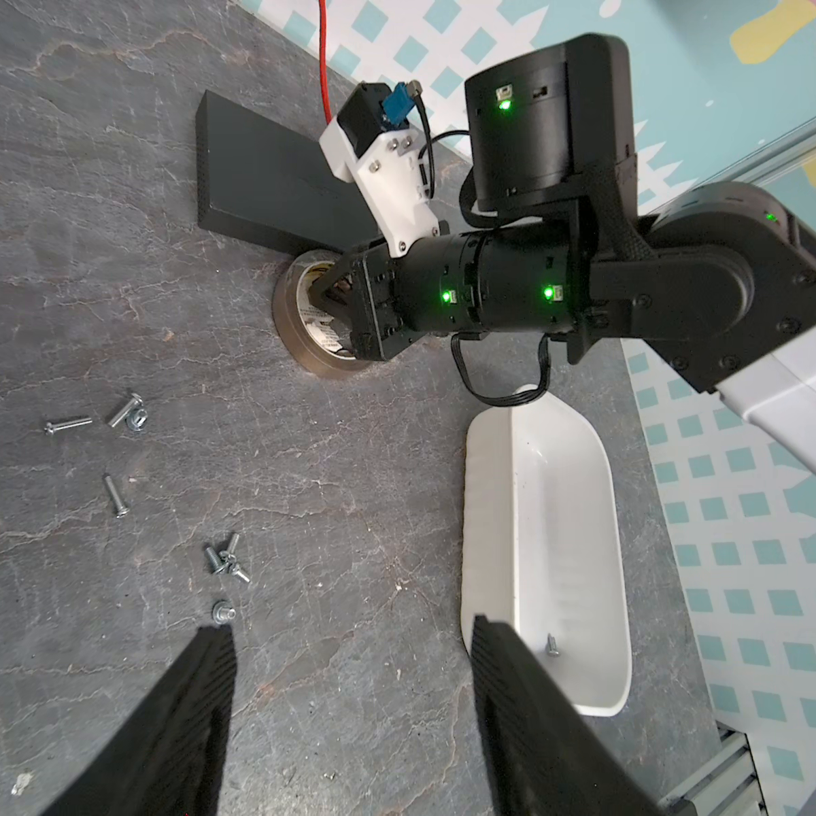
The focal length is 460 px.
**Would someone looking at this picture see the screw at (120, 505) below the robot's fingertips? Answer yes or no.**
no

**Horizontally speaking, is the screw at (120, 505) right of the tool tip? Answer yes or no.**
no

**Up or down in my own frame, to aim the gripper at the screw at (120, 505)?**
down

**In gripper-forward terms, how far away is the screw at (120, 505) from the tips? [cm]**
13.8

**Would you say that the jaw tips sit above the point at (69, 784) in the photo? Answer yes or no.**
yes

